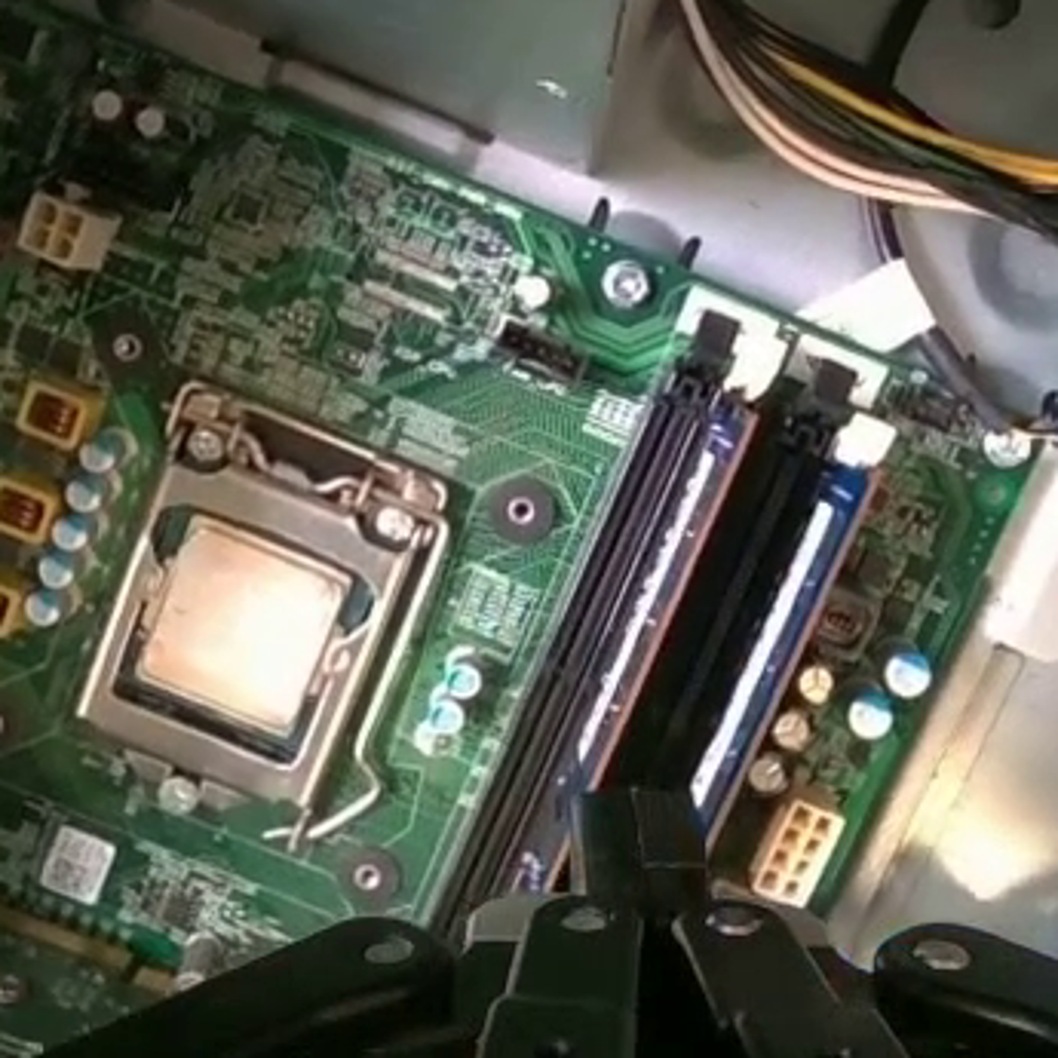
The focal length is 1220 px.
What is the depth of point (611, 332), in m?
0.210
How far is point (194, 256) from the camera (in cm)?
21.0
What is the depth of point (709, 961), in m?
0.110
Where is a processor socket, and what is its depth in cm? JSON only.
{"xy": [243, 642], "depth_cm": 21.4}
